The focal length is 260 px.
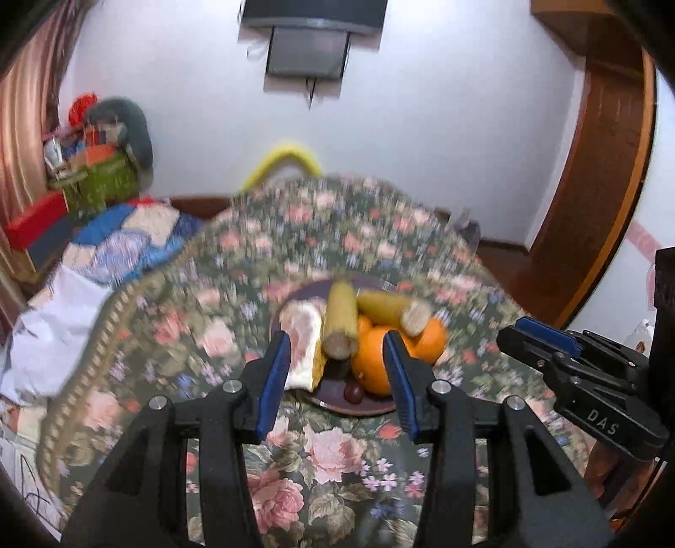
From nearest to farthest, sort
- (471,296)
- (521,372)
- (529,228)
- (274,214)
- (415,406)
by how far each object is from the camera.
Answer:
(415,406) < (521,372) < (471,296) < (274,214) < (529,228)

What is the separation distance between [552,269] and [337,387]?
7.477 feet

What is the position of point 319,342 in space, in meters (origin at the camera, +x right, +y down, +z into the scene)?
(-0.017, 0.066, 0.235)

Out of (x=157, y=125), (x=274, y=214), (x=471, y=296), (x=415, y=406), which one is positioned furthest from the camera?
(x=157, y=125)

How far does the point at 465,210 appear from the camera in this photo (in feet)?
5.66

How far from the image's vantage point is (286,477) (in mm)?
161

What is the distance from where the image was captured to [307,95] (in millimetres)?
1155

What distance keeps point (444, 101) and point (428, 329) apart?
1545mm

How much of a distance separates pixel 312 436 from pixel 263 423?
0.545 feet

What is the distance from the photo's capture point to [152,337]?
0.26 m

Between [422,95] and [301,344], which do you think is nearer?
[301,344]

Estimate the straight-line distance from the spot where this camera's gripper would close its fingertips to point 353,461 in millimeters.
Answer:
143

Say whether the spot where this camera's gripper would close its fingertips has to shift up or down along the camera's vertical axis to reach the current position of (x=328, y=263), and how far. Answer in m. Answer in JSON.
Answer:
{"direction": "up", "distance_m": 0.050}

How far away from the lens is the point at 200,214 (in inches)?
33.25

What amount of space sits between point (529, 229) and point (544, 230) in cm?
18.3

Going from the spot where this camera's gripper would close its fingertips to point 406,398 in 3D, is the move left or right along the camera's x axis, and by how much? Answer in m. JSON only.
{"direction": "right", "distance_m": 0.023}

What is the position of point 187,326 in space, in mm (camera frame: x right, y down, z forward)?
(-176, 64, 262)

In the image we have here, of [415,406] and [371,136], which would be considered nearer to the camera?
[415,406]

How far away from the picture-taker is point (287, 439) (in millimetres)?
192

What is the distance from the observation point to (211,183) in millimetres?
1374

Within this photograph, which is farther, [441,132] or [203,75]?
[441,132]

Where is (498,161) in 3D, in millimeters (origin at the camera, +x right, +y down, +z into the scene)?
(1148, -795, 1479)

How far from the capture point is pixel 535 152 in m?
1.42

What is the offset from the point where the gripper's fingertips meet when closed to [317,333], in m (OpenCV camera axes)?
(-0.019, 0.024, 0.114)

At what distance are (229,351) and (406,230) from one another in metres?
0.49

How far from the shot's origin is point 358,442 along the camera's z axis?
0.20m

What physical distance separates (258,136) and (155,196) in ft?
2.62
